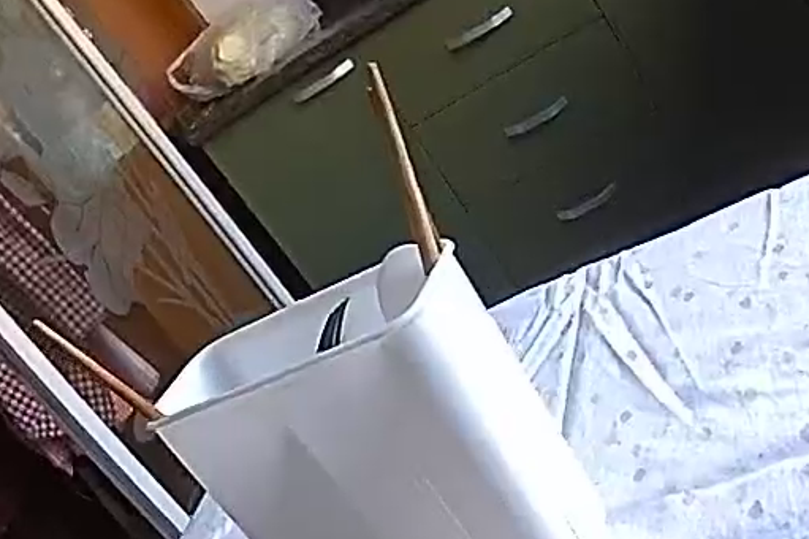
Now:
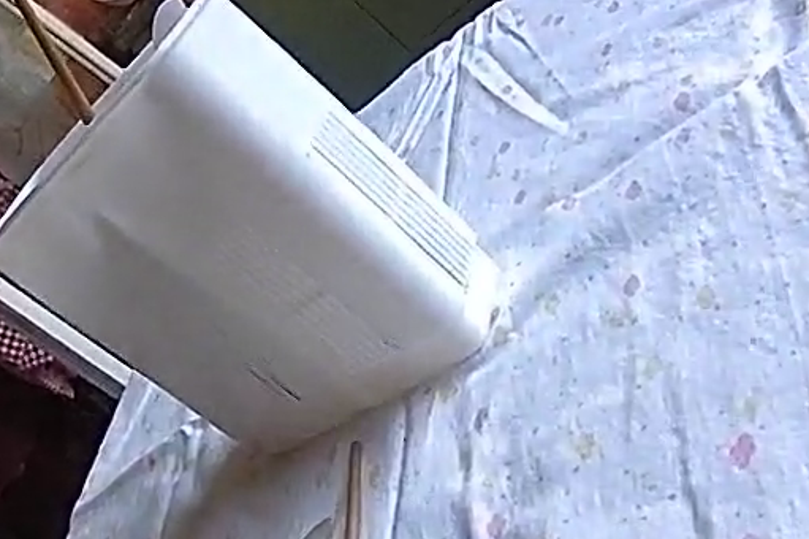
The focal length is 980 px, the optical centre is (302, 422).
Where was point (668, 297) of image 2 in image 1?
out of view
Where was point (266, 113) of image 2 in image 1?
[477, 388]
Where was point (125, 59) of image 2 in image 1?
[192, 154]
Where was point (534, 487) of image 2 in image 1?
out of view
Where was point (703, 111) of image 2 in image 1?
out of view
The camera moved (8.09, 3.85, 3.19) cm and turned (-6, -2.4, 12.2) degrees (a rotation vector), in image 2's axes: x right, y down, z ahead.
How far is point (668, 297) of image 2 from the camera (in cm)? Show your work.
Match in image 1: out of view, so can't triangulate
Depth by eye ≈ 29.1 cm
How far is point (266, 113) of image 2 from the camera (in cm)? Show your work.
Match in image 1: (477, 388)
Lens distortion: too large to triangulate
Depth by eye ≈ 30.9 cm
